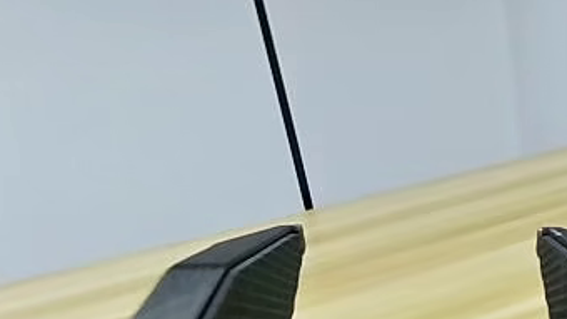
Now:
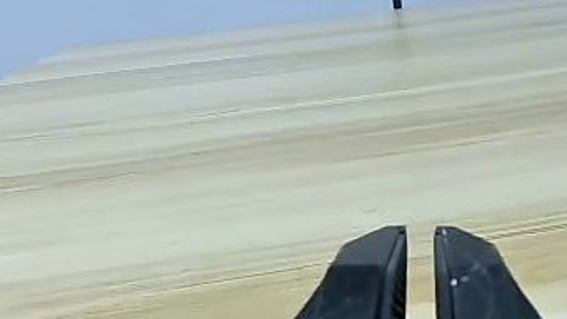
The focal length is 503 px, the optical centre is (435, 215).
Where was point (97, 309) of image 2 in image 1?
out of view
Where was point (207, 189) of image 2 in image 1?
out of view
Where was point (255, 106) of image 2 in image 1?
out of view
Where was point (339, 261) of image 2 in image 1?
on the gripper
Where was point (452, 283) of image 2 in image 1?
on the gripper
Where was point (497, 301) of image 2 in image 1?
on the gripper
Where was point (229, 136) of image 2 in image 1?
out of view
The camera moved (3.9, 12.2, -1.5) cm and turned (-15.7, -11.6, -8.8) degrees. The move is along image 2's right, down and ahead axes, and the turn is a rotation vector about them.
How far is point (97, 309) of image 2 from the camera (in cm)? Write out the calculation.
Same point in image 1: out of view, so can't triangulate
Estimated depth ≈ 20.4 cm
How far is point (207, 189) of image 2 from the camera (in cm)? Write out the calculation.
Same point in image 1: out of view, so can't triangulate
Estimated depth ≈ 29.1 cm
